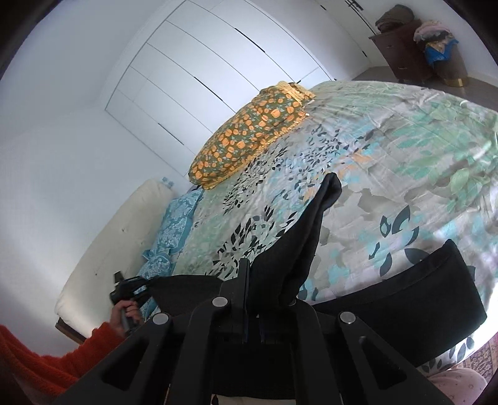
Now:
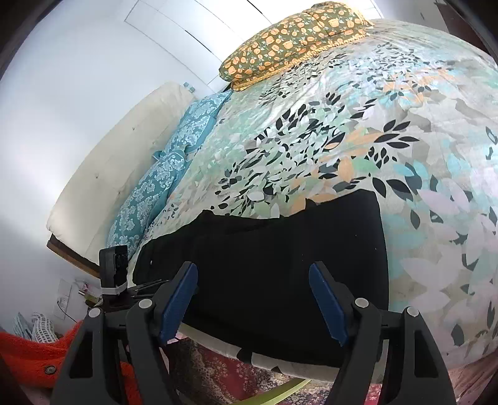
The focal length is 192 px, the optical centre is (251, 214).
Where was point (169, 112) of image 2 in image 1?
[152, 211]
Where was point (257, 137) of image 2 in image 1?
[219, 250]
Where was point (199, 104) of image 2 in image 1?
[177, 204]
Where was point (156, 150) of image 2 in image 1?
[145, 248]
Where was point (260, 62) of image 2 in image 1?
[221, 165]
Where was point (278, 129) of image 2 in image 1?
[232, 244]
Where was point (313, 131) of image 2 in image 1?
[252, 250]
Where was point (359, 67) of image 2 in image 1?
[292, 169]
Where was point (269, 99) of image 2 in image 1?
[229, 205]
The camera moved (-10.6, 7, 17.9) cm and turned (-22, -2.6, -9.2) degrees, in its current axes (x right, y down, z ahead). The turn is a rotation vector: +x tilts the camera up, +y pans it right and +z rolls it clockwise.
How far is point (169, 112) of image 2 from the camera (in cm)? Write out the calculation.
Match in image 1: (152, 211)
Lens distortion: too large to triangulate
Depth by eye ≈ 129.9 cm
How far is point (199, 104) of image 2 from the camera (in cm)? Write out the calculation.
Match in image 1: (177, 204)
Lens distortion: too large to triangulate
Depth by eye ≈ 126.4 cm
